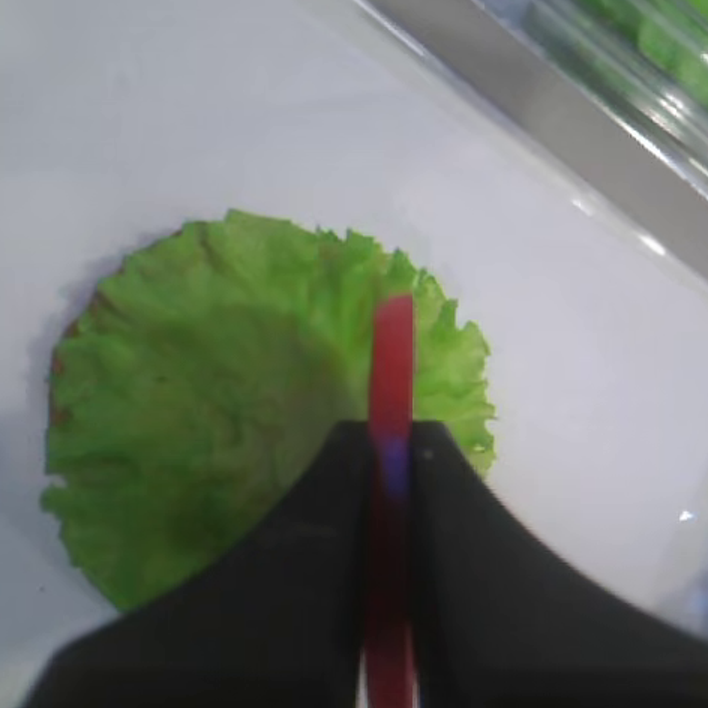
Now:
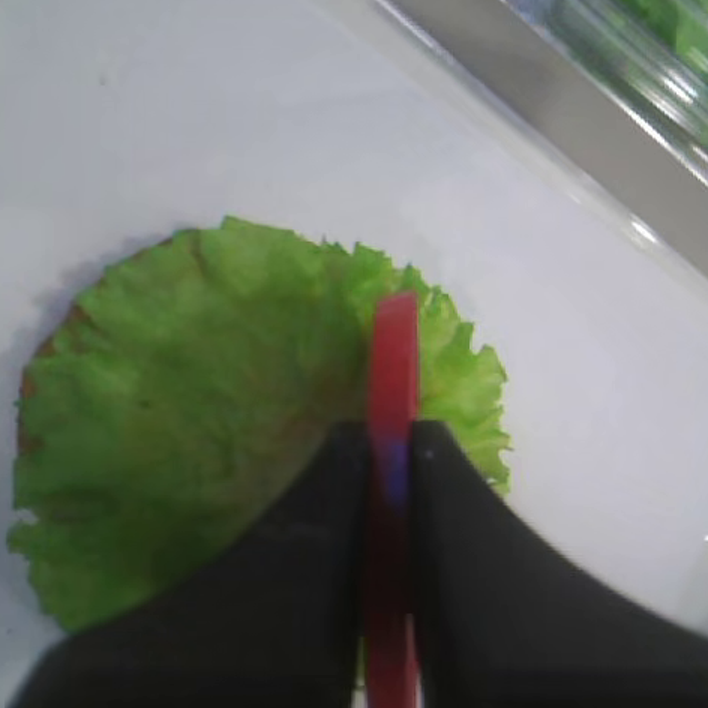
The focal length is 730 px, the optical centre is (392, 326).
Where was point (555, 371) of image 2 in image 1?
[540, 349]
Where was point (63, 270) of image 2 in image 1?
[86, 262]
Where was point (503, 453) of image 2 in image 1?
[488, 423]
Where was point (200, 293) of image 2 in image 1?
[208, 279]
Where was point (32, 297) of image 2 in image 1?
[57, 290]
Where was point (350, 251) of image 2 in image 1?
[342, 237]
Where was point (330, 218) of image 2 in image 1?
[327, 211]
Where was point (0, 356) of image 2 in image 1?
[31, 340]
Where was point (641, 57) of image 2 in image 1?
[608, 56]
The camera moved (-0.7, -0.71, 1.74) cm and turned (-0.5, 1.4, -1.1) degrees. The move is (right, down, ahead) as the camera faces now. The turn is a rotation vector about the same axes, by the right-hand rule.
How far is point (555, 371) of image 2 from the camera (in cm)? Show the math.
Same point in image 1: (540, 349)
Lens distortion: small
With the camera's turn undone = (540, 349) rotated by (0.5, -1.4, 1.1) degrees = (521, 345)
Parallax in x = 521 - 555 = -34 px
Pixels from centre = 521 - 392 = 129 px
Depth = (focal length × move right - pixels from centre × move ahead) / parallax = (730 × (-0.7) - 129 × 1.74) / (-34) = (-511 - 224.46) / (-34) = -735.46 / (-34) = 21.6 cm
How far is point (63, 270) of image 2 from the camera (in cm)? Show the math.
Same point in image 1: (86, 262)
Lens distortion: small
With the camera's turn undone = (86, 262) rotated by (0.5, -1.4, 1.1) degrees = (66, 249)
Parallax in y = 249 - 270 = -21 px
Pixels from centre = 249 - 326 = -77 px
Depth = (focal length × move down - pixels from centre × move ahead) / parallax = (730 × (-0.71) - (-77) × 1.74) / (-21) = (-518.3 - (-133.98)) / (-21) = -384.32 / (-21) = 18.3 cm
